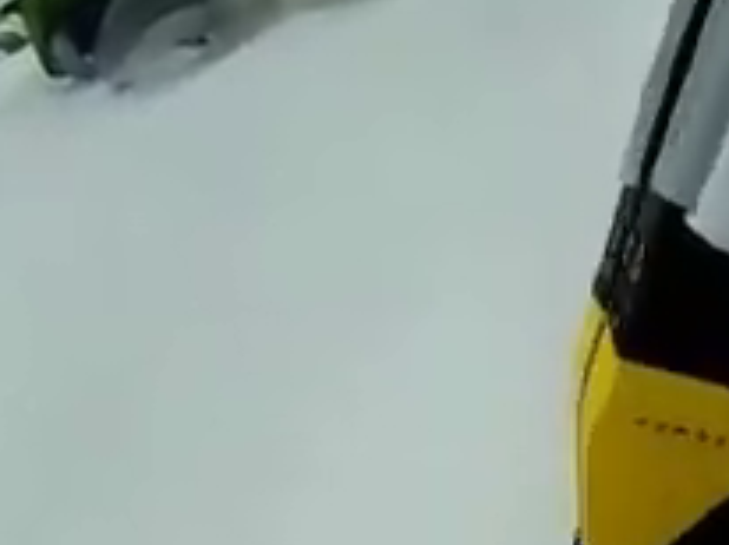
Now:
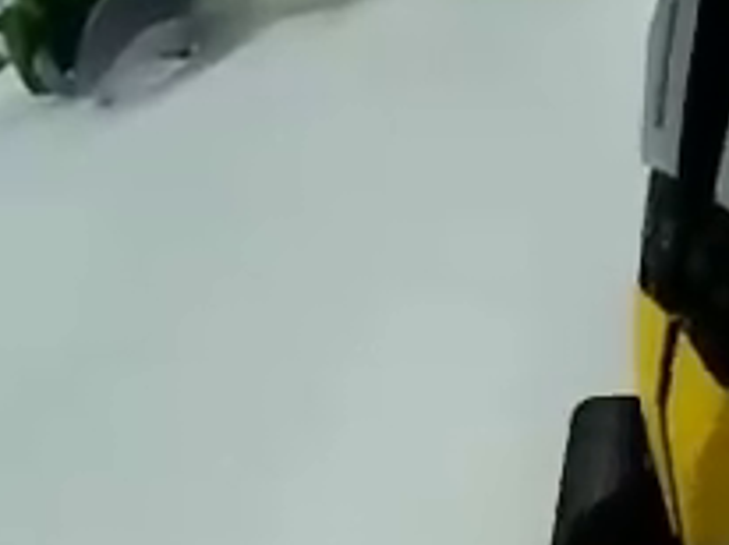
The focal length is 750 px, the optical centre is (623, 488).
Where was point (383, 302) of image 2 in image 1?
[401, 296]
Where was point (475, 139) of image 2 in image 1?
[495, 137]
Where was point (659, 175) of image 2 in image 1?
moved
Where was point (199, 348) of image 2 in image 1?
[214, 335]
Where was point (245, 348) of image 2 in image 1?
[261, 337]
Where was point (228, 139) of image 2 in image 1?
[246, 129]
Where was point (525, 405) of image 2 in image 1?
[541, 402]
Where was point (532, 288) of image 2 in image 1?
[550, 287]
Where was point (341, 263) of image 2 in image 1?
[359, 256]
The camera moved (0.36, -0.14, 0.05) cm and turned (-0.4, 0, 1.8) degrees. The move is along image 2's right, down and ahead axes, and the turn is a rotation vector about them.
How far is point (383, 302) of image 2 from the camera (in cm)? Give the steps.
In image 1: (401, 296)
Lens distortion: too large to triangulate
Estimated depth: about 22.2 cm
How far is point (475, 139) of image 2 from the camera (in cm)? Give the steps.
In image 1: (495, 137)
Lens distortion: too large to triangulate
Estimated depth: about 29.0 cm
